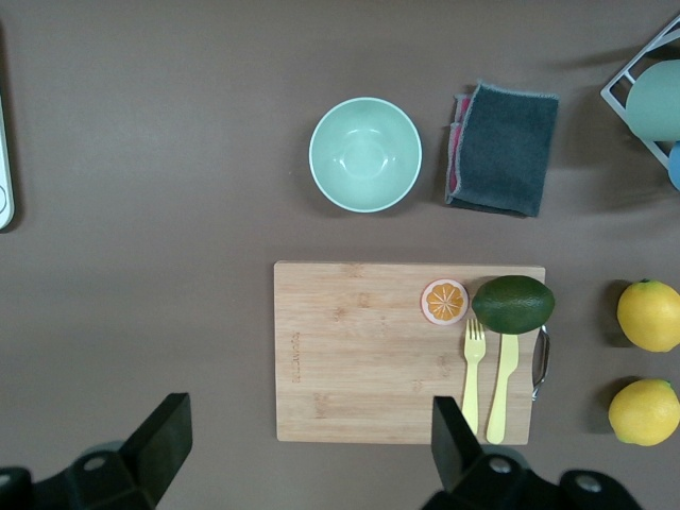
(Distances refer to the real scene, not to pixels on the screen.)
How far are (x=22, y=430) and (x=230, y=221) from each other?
411 mm

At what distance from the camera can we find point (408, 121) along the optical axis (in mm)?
430

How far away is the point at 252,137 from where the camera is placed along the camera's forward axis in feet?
1.608

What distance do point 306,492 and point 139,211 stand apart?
0.432 m

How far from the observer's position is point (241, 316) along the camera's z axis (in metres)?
0.524

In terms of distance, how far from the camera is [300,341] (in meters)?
0.515

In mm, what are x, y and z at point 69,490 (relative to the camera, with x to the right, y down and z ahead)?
(-65, 56, 97)

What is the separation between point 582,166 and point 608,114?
0.213ft

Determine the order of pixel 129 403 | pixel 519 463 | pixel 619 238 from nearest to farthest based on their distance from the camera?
pixel 519 463
pixel 619 238
pixel 129 403

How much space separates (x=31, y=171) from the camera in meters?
0.501

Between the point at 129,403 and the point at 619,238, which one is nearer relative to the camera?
the point at 619,238

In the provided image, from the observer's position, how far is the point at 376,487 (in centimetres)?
55.6

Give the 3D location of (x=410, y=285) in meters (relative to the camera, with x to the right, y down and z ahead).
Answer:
(0.083, 0.035, 0.500)

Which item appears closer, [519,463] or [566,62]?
[519,463]

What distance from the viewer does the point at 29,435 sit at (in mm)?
555

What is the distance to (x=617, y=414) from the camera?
1.625ft

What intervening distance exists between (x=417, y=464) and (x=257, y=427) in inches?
8.64

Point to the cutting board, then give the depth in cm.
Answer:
(403, 351), 51.4 cm
